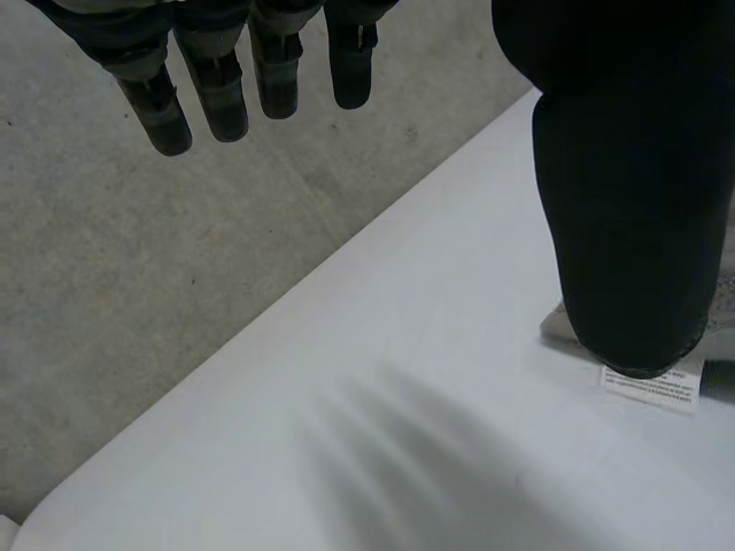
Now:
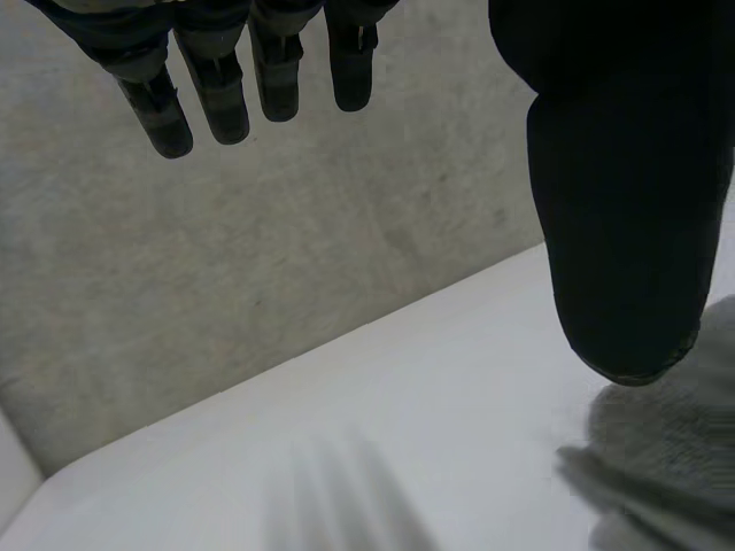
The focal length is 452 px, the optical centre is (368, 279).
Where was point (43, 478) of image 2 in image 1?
[16, 523]
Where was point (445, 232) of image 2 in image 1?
[362, 162]
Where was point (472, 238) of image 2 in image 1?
[390, 161]
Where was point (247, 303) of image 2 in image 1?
[182, 285]
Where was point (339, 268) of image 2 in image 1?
[266, 224]
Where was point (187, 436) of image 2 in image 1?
[162, 433]
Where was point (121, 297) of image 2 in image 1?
[40, 316]
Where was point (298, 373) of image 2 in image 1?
[256, 339]
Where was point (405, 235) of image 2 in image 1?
[325, 174]
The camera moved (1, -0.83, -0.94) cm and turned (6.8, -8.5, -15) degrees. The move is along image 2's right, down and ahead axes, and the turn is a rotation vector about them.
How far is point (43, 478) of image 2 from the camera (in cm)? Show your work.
Same point in image 1: (16, 523)
Lens distortion: small
Without the rotation = (16, 523) rotated by (-6.8, 8.5, 15) degrees = (44, 476)
Parallax in y = 476 − 478 = -2 px, too small to triangulate
Estimated depth ≈ 59.9 cm
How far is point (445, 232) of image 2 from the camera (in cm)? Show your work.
Same point in image 1: (362, 162)
Lens distortion: small
Without the rotation = (362, 162) rotated by (-6.8, 8.5, 15) degrees = (452, 227)
Parallax in x = 452 − 445 = 7 px, too small to triangulate
Estimated depth ≈ 73.8 cm
